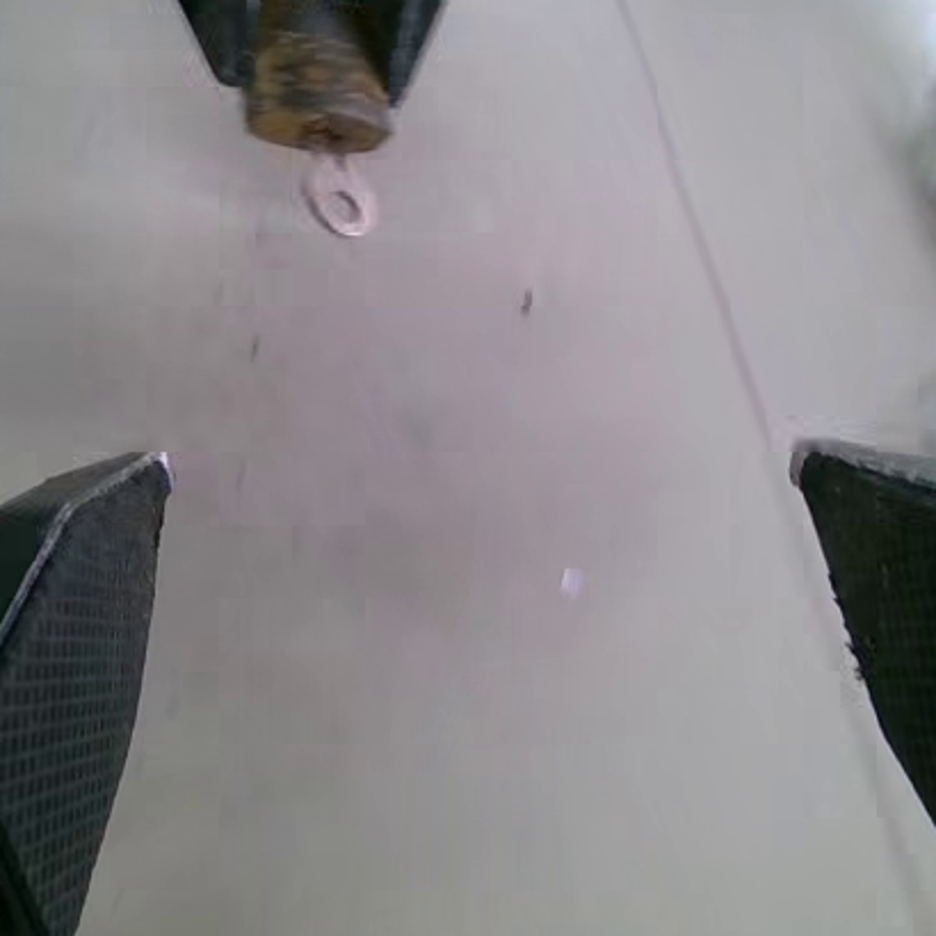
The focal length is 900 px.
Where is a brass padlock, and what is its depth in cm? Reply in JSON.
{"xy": [316, 94], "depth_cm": 12.9}
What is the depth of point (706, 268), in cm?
30.1
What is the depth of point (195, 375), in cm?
17.8
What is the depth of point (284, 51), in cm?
12.8
